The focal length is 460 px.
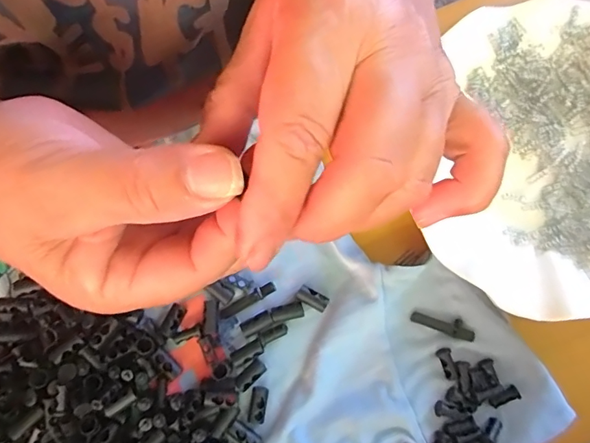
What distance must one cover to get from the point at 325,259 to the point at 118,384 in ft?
0.428

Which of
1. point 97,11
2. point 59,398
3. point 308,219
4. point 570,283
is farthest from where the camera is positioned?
point 570,283

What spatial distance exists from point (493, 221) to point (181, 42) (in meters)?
0.199

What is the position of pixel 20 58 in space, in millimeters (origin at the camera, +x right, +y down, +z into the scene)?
(-121, -72, 203)

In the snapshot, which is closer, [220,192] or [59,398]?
[220,192]

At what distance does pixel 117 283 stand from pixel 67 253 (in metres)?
0.019

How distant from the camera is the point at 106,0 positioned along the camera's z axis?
19.2 centimetres

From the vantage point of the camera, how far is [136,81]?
203 mm

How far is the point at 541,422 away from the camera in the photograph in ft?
0.829

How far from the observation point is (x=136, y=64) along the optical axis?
200 mm

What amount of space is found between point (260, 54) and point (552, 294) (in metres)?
0.205

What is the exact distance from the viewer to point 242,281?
10.45 inches

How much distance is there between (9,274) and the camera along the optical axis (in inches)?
10.44

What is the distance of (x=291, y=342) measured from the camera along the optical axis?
10.44 inches

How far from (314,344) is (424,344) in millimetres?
64

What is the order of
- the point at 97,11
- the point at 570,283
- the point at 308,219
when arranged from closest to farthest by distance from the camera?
1. the point at 308,219
2. the point at 97,11
3. the point at 570,283

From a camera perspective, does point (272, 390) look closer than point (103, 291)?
No

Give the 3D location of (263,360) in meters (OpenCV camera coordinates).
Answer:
(-0.018, 0.078, 0.260)

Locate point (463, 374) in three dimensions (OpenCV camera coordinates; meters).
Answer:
(0.093, 0.085, 0.259)

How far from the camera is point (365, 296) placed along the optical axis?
0.259m

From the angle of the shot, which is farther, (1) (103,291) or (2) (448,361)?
(2) (448,361)

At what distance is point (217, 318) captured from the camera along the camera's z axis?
261 millimetres

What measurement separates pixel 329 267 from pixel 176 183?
0.149 m
